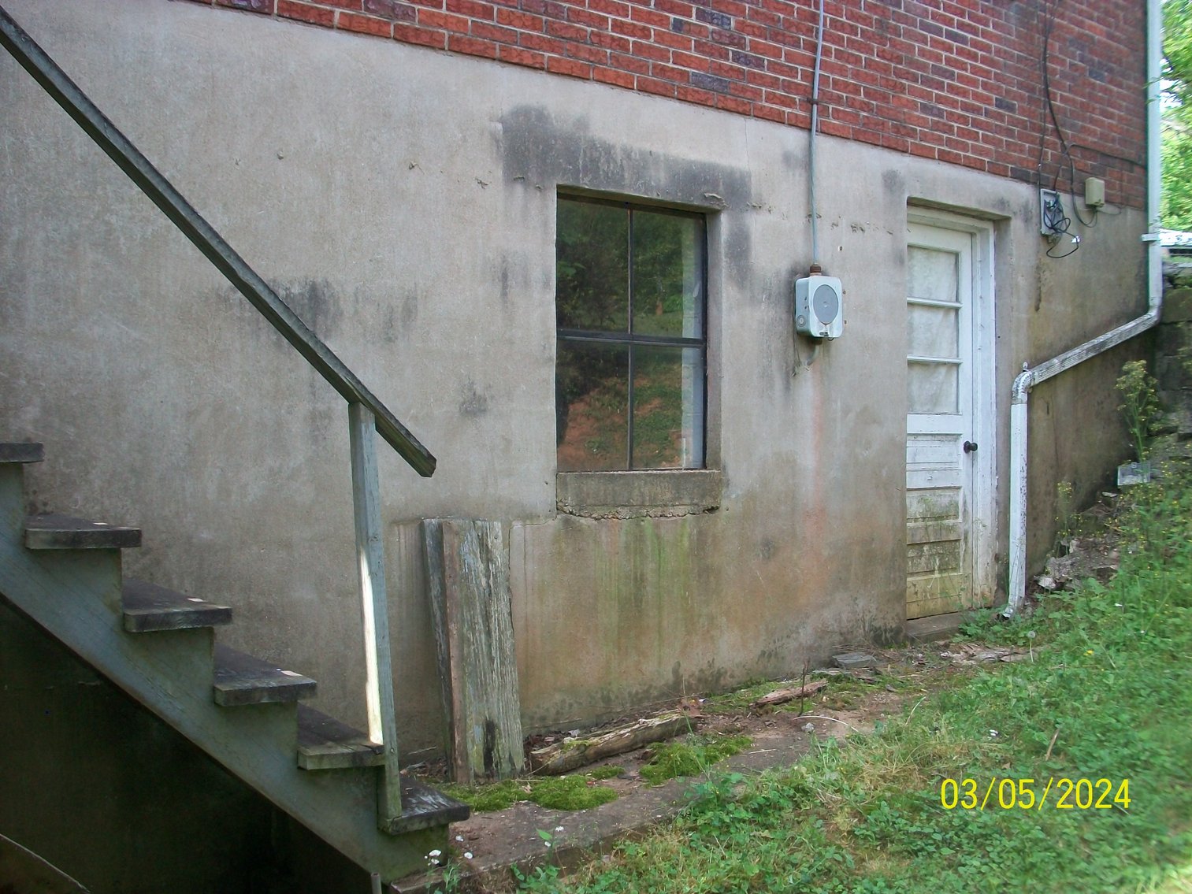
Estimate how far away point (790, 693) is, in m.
4.58
